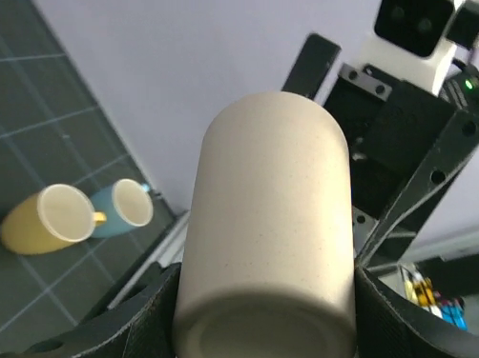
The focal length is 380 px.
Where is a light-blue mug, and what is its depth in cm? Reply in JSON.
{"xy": [125, 202], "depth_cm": 61.0}
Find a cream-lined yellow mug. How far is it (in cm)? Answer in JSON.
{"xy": [57, 218], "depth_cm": 49.7}
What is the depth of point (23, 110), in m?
0.60
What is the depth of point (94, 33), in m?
0.76
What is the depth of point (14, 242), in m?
0.50
